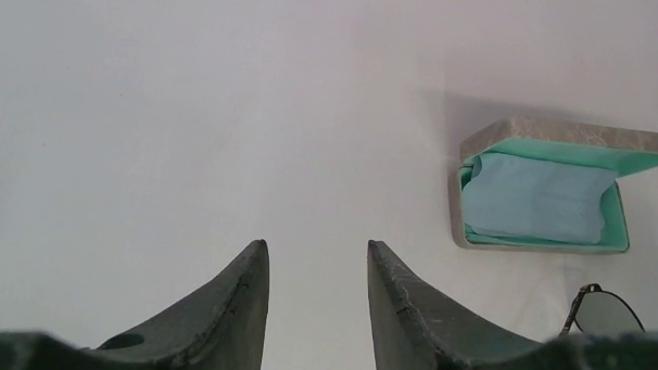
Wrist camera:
To get my fingers lined up with the light blue cloth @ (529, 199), which way and how far do I move sideways (cm)? Number only. Positive means right.
Answer: +17.2
I'd like the distance from the camera to the light blue cloth. Answer in cm. Number only.
Answer: 38.5
